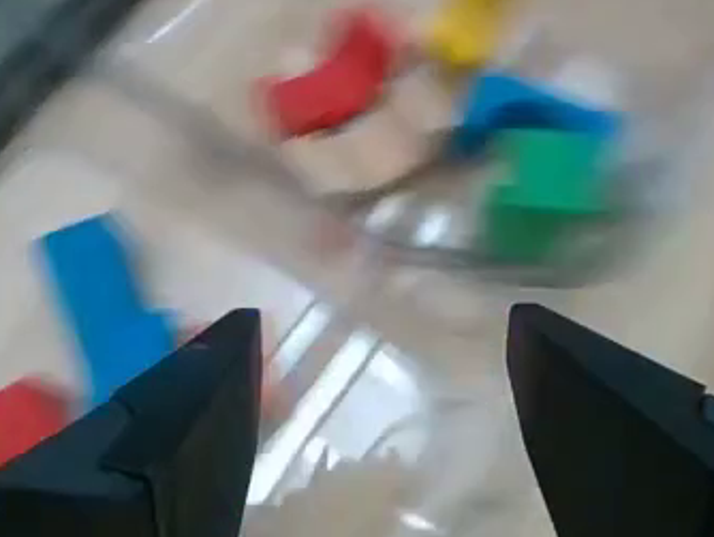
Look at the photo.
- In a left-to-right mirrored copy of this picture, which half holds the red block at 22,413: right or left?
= right
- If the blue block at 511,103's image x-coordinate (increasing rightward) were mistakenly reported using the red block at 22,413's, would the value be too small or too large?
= too small
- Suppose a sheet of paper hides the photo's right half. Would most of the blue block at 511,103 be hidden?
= yes
